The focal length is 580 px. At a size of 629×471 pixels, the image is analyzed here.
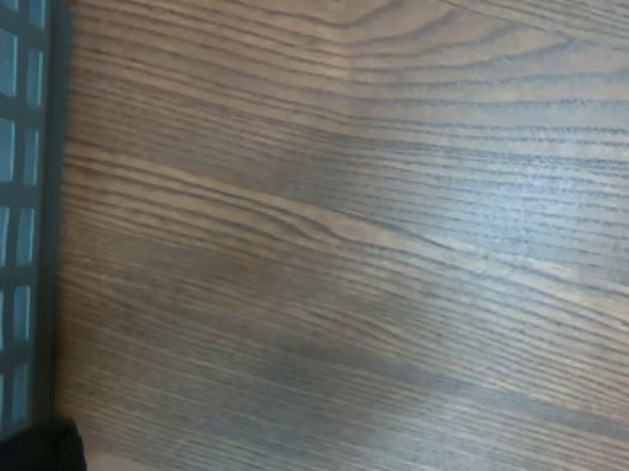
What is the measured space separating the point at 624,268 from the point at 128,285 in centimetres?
27.0

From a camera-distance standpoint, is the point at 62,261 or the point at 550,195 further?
the point at 62,261

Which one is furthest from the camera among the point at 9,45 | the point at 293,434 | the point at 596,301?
the point at 293,434

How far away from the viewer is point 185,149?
1.059 feet

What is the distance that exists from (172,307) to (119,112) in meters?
0.110

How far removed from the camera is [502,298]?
0.301m

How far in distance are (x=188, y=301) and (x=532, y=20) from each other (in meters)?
0.240

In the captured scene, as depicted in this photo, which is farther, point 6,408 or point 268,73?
point 268,73

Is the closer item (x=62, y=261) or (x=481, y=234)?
(x=481, y=234)

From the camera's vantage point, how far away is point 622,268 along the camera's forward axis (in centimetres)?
29.3

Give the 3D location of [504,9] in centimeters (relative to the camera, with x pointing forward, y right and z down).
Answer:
(30.1, 10.2, -12.1)

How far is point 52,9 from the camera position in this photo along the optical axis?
0.306 m

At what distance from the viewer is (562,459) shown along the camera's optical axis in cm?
29.7

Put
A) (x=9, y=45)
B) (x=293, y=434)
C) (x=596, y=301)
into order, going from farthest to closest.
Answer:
(x=293, y=434) > (x=596, y=301) > (x=9, y=45)

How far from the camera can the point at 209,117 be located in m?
0.321

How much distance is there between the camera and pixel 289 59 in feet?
1.035

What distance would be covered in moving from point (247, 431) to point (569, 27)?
0.919 feet

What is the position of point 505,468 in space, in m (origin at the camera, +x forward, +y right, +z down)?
(0.301, 0.104, 0.127)

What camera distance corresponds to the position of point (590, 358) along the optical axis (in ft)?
0.967

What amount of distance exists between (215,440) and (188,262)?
9.8 centimetres

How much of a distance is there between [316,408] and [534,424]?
4.68 inches

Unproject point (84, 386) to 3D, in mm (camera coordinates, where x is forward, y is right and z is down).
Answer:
(331, -126, 84)

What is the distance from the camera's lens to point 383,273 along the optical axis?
309 millimetres
